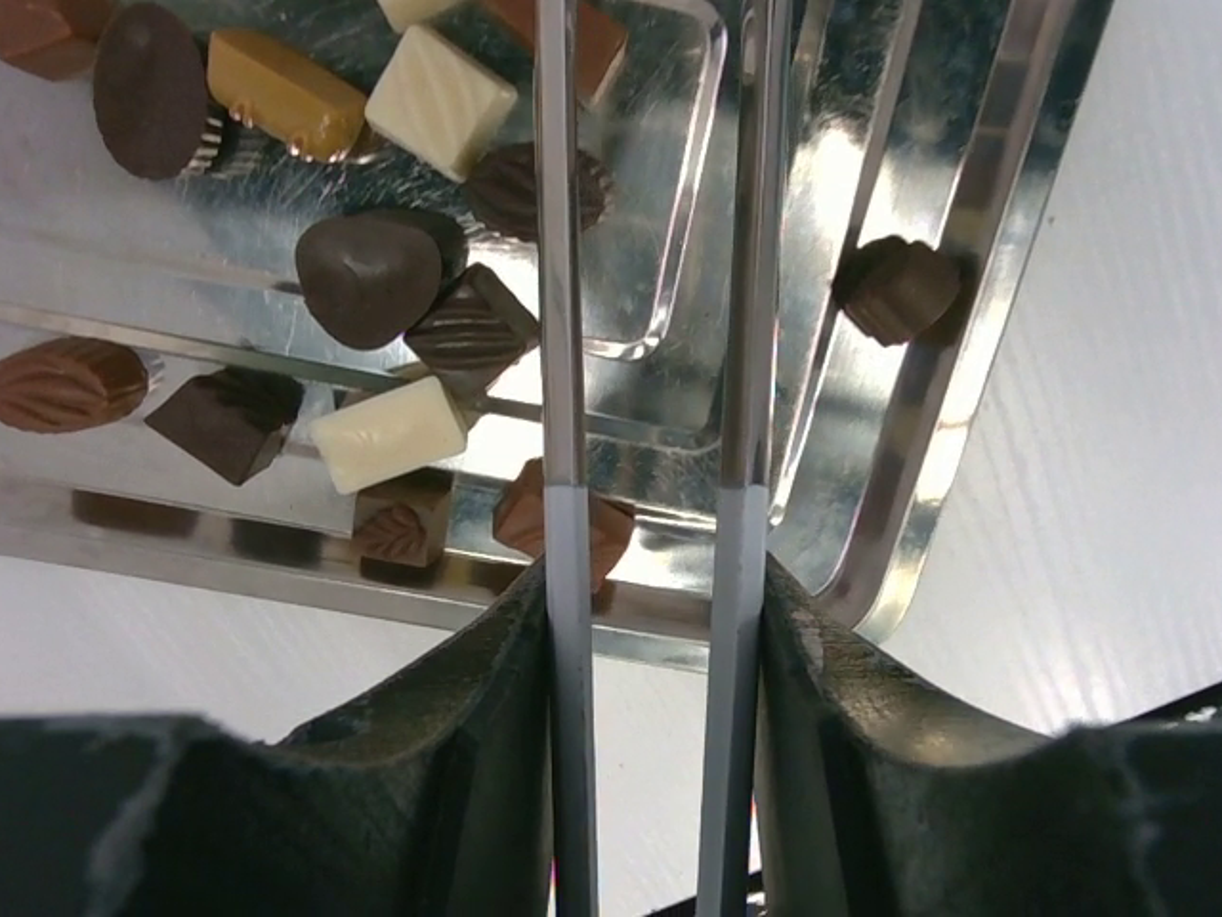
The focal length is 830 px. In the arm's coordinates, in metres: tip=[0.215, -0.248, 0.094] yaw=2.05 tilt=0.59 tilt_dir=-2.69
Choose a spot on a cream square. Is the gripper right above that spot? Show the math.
Cream square: pixel (438, 104)
Spot straight below the gripper: (654, 442)
Error right in the image ≈ -0.047 m
Error up in the image ≈ 0.085 m
Image right, in the arm's axes = (cos(yaw), sin(yaw)) = (cos(2.05), sin(2.05)) = (-0.461, 0.887)
Image up, in the arm's axes = (-sin(yaw), cos(yaw)) = (-0.887, -0.461)
Move = error right · image right + error up · image up = -0.047 · (-0.461, 0.887) + 0.085 · (-0.887, -0.461) = (-0.054, -0.081) m
Goal = tip + move = (0.215, -0.248) + (-0.054, -0.081) = (0.161, -0.329) m
Length of the move = √((-0.054)² + (-0.081)²) = 0.097 m
Lined up (within 0.02 m)? 0.097 ≥ 0.02, so no
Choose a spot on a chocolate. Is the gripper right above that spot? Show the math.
Chocolate: pixel (67, 386)
Spot straight below the gripper: (654, 442)
Error right in the image ≈ -0.145 m
Error up in the image ≈ 0.021 m
Image right, in the arm's axes = (cos(yaw), sin(yaw)) = (cos(2.05), sin(2.05)) = (-0.461, 0.887)
Image up, in the arm's axes = (-sin(yaw), cos(yaw)) = (-0.887, -0.461)
Move = error right · image right + error up · image up = -0.145 · (-0.461, 0.887) + 0.021 · (-0.887, -0.461) = (0.048, -0.138) m
Goal = tip + move = (0.215, -0.248) + (0.048, -0.138) = (0.263, -0.386) m
Length of the move = √(0.048² + (-0.138)²) = 0.146 m
Lined up (within 0.02 m)? 0.146 ≥ 0.02, so no
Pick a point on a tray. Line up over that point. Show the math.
Tray: pixel (21, 239)
Spot straight below the gripper: (654, 442)
Error right in the image ≈ -0.160 m
Error up in the image ≈ 0.057 m
Image right, in the arm's axes = (cos(yaw), sin(yaw)) = (cos(2.05), sin(2.05)) = (-0.461, 0.887)
Image up, in the arm's axes = (-sin(yaw), cos(yaw)) = (-0.887, -0.461)
Move = error right · image right + error up · image up = -0.160 · (-0.461, 0.887) + 0.057 · (-0.887, -0.461) = (0.023, -0.168) m
Goal = tip + move = (0.215, -0.248) + (0.023, -0.168) = (0.238, -0.416) m
Length of the move = √(0.023² + (-0.168)²) = 0.170 m
Lined up before moving (within 0.02 m)? 0.170 ≥ 0.02, so no
